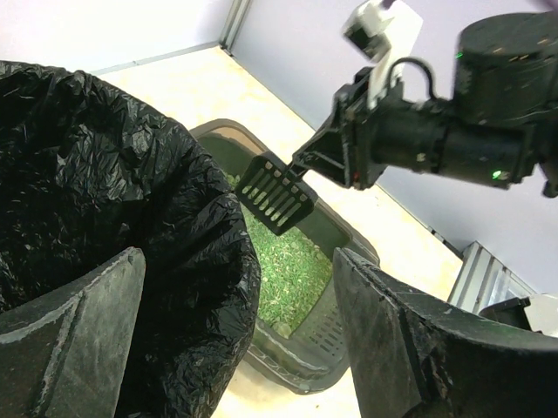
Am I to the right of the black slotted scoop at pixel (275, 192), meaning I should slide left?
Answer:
no
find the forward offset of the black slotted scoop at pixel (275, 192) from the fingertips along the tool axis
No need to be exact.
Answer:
roughly 24 cm
